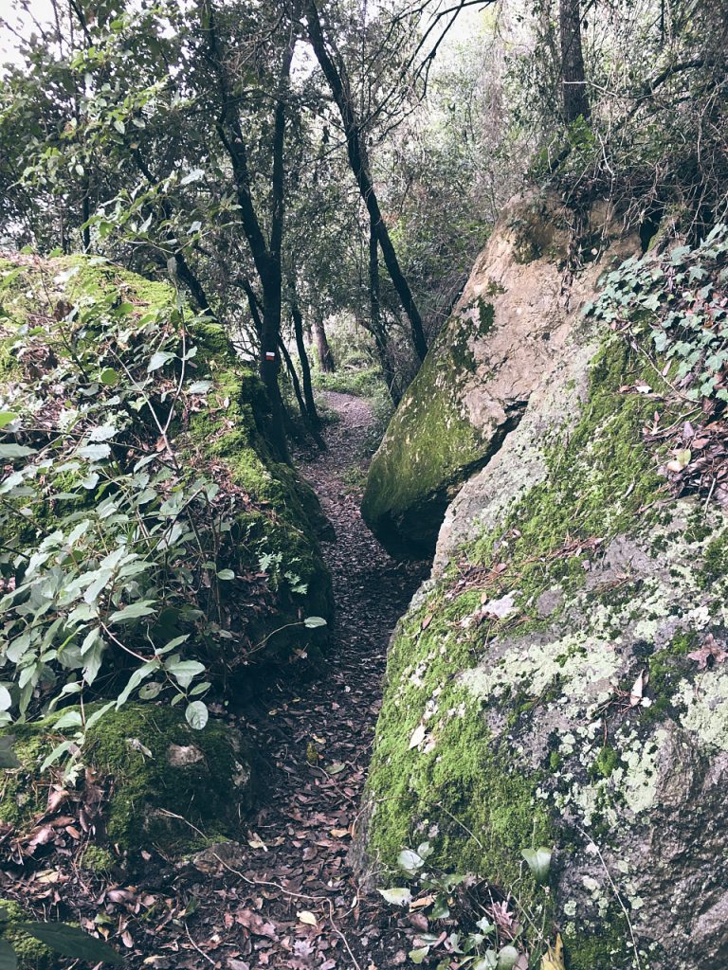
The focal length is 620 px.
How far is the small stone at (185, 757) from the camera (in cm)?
320.7
